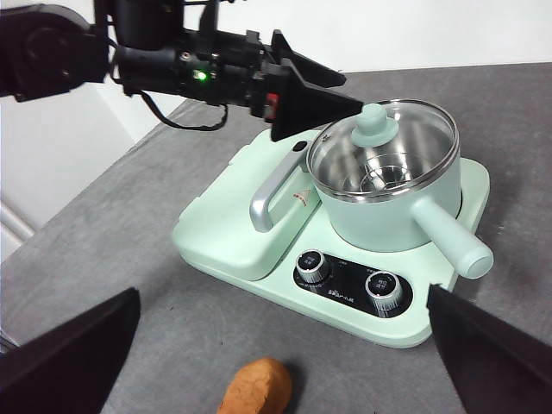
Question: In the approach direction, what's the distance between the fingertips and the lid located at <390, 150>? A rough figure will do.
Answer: Around 31 cm.

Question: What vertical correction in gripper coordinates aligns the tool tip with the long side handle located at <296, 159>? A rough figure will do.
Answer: Down: 5 cm.

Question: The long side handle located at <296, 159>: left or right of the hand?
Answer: Right.

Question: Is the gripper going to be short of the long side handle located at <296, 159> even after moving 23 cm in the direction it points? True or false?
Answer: True.

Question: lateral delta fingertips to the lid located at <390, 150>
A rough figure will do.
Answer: Right: 12 cm.

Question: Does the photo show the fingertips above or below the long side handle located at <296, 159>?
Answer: Below.

